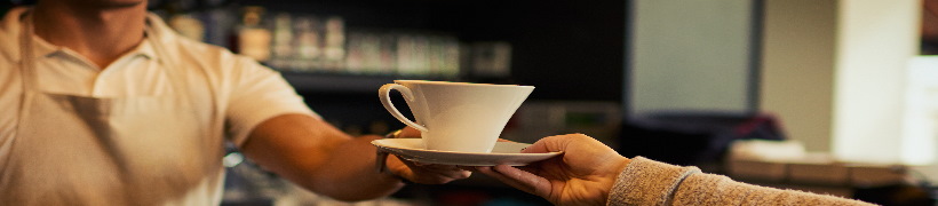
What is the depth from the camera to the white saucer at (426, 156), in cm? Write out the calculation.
Edges: (375, 145), (562, 153)
Real size across the line of sight ≈ 20.8 cm
Size in pixels = sqrt((562 - 375)^2 + (153 - 145)^2) = 187 px
Focal length ≈ 890 px
Depth = focal length * real size / size in pixels = 890 * 20.8 / 187 = 99.0 cm
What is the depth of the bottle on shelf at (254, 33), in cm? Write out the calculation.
Edges: (257, 6), (257, 61)
Real size across the line of sight ≈ 26.0 cm
Size in pixels = 61 - 6 = 55 px
Depth = focal length * real size / size in pixels = 890 * 26.0 / 55 = 420.7 cm
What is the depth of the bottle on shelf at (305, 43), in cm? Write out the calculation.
Edges: (305, 16), (308, 70)
Real size across the line of sight ≈ 26.4 cm
Size in pixels = sqrt((308 - 305)^2 + (70 - 16)^2) = 54 px
Depth = focal length * real size / size in pixels = 890 * 26.4 / 54 = 435.1 cm
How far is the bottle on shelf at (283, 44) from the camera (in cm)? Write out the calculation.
Edges: (285, 12), (281, 69)
Real size across the line of sight ≈ 27.1 cm
Size in pixels = sqrt((285 - 281)^2 + (69 - 12)^2) = 57 px
Depth = focal length * real size / size in pixels = 890 * 27.1 / 57 = 423.1 cm
